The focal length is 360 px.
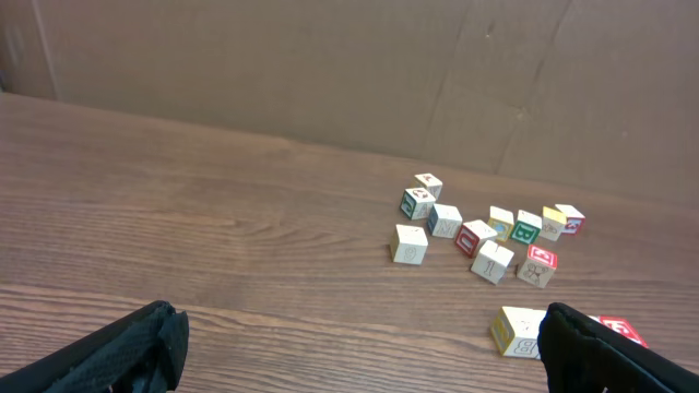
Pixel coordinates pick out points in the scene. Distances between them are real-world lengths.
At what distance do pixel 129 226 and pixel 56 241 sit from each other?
57 mm

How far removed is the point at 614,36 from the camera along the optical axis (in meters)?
0.527

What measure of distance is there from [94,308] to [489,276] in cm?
35.9

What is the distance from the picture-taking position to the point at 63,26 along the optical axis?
0.534m

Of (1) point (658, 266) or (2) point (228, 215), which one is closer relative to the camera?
(2) point (228, 215)

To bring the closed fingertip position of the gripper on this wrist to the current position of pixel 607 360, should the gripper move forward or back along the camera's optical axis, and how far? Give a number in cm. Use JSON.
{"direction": "back", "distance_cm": 2.9}

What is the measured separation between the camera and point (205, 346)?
25.6 centimetres

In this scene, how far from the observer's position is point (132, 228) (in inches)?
13.70

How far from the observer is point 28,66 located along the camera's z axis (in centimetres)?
56.6

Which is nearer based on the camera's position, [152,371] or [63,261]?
[152,371]

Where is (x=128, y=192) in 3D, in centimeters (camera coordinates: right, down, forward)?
(-25.0, -0.5, 39.6)

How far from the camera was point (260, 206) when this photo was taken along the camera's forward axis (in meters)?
0.419

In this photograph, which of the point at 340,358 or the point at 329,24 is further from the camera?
the point at 329,24

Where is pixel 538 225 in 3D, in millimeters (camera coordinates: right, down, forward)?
(234, 35, 440)

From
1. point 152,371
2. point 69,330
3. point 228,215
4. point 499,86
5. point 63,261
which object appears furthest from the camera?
point 499,86

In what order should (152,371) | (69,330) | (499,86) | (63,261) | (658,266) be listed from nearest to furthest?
(152,371)
(69,330)
(63,261)
(658,266)
(499,86)

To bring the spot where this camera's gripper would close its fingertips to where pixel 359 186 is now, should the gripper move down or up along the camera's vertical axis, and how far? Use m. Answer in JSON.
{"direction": "up", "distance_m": 0.050}

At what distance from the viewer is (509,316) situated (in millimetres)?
297

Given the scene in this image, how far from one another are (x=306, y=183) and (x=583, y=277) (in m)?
0.359

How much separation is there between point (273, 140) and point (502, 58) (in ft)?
1.263

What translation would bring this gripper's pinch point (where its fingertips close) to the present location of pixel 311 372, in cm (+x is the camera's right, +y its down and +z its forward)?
(-2.7, 9.2, 15.8)

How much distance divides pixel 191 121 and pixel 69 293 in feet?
1.298

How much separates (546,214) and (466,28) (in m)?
0.291

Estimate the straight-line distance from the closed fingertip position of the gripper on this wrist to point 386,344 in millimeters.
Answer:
211

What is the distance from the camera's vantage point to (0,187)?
1.200 ft

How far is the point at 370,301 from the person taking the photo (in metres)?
0.322

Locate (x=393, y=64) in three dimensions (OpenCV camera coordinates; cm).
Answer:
(6.6, -20.7, 55.2)
